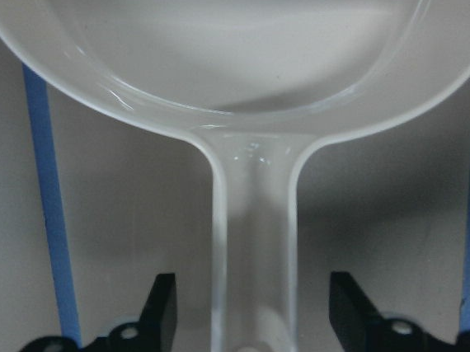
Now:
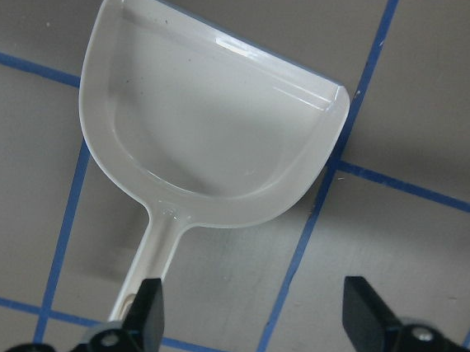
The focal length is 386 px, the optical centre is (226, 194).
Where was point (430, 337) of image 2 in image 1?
on the gripper
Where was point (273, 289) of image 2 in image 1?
[455, 240]
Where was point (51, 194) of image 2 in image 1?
[14, 213]
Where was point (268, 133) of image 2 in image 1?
out of view
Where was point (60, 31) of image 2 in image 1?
out of view
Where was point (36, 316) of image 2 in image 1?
out of view
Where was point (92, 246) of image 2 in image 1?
[122, 279]
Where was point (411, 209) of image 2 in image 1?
out of view
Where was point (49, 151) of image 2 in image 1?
out of view
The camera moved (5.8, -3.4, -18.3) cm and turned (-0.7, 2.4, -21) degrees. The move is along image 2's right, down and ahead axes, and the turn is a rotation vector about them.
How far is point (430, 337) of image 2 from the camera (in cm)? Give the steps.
Match in image 1: it moves with the camera, so can't triangulate
Depth ≈ 10.0 cm
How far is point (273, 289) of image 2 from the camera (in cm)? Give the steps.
Match in image 1: (455, 240)
Lens distortion: small
Without the rotation = (455, 240) rotated by (0.7, -2.4, 21) degrees = (404, 309)
Shift in x = 404 - 273 = 131 px
Pixels from centre = 404 - 226 = 178 px
Depth = (focal length · move right - pixels from centre · move ahead) / shift = (386 · 5.8 - 178 · (-18.3)) / 131 = (2238.8 - (-3257.4)) / 131 = 5496.2 / 131 = 42.0 cm
